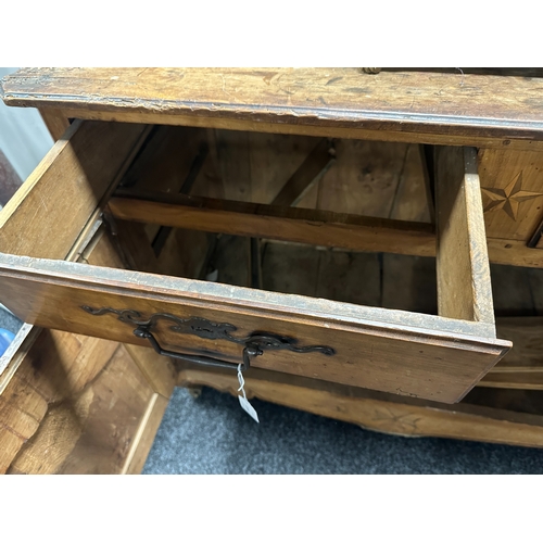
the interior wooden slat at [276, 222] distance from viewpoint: 0.843 m.
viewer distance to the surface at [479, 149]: 0.694 m.
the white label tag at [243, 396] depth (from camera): 0.732 m.
